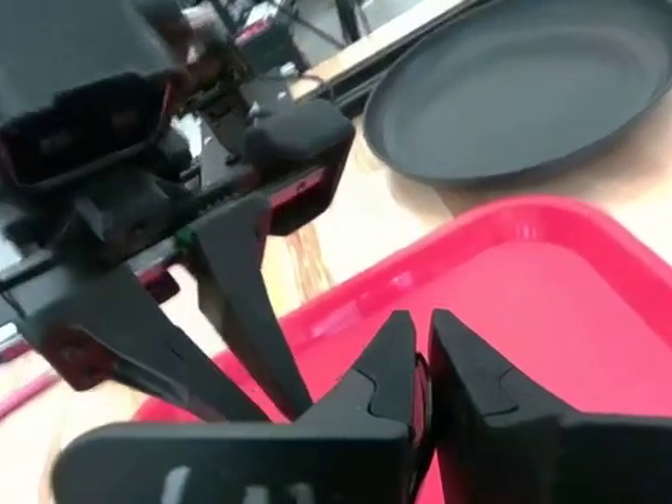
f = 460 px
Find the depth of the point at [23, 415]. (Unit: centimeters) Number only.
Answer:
40
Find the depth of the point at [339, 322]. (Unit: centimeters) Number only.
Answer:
29
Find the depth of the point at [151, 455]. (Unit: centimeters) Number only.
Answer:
4
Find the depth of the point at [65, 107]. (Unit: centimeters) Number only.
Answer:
10
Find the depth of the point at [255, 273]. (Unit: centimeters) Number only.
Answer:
14
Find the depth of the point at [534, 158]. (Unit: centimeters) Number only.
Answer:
29
